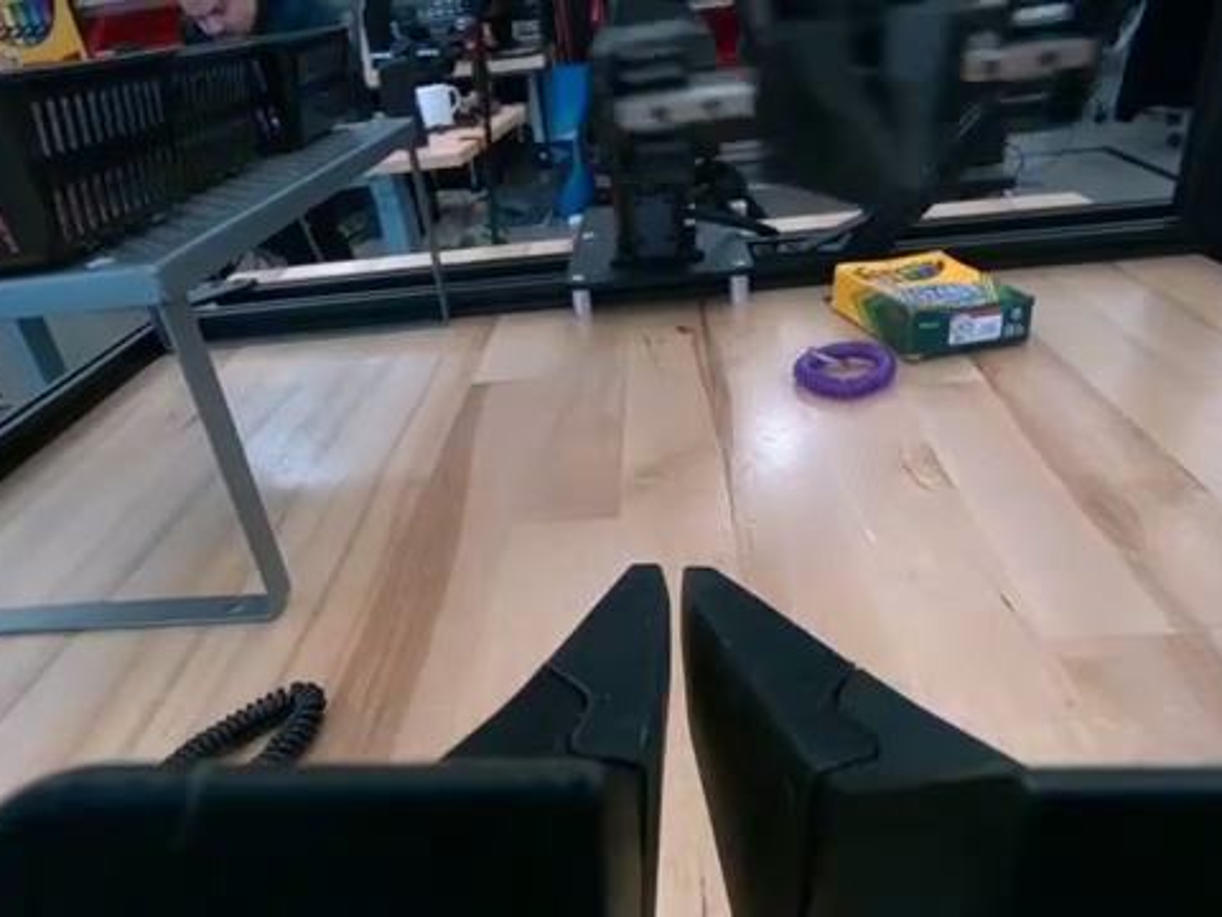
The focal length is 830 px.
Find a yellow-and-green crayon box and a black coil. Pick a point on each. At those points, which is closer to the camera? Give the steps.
Yellow-and-green crayon box: at (925, 301), depth: about 44.6 cm
Black coil: at (291, 709), depth: about 26.1 cm
Comparison: 26.1 < 44.6
Closer: black coil
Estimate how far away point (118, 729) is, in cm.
27.1
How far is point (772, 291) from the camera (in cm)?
55.9
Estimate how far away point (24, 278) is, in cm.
24.8
